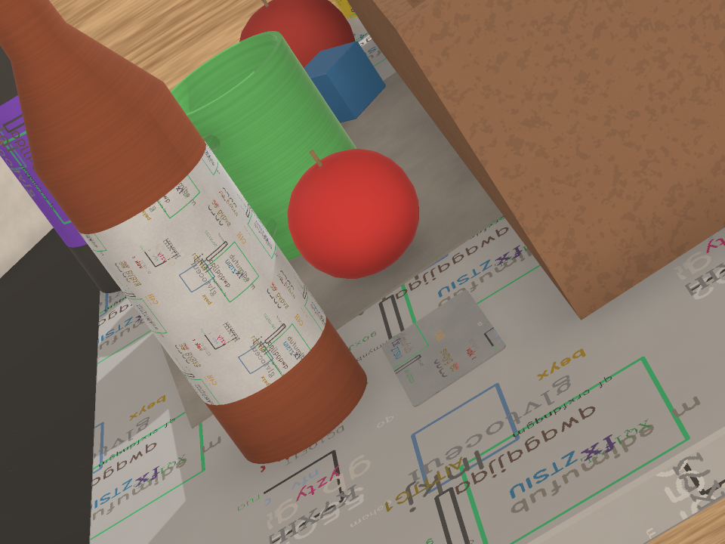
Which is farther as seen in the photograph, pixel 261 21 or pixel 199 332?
pixel 261 21

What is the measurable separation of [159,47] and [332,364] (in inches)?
33.83

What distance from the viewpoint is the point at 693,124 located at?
0.960m

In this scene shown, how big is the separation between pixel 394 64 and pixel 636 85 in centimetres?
42.9

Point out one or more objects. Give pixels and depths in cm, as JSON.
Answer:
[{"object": "cube", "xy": [345, 79], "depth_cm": 140.3}]

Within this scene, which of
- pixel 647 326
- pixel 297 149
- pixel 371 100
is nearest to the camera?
pixel 647 326

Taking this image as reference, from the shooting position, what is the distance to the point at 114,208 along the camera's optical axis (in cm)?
98.0

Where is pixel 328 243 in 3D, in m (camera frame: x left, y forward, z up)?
(0.018, 1.131, 0.015)

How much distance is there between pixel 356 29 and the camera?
5.140 feet

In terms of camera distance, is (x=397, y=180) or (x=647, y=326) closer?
(x=647, y=326)

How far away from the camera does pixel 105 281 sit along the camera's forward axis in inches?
54.65

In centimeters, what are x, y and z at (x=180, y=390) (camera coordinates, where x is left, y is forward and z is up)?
(10.4, 118.5, -6.8)

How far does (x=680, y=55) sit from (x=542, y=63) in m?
0.065

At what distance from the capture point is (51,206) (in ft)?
4.474

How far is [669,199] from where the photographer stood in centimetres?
97.0

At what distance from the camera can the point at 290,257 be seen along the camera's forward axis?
125.7 centimetres

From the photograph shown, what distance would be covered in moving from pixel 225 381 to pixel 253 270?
58mm

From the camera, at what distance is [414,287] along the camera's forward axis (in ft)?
3.686
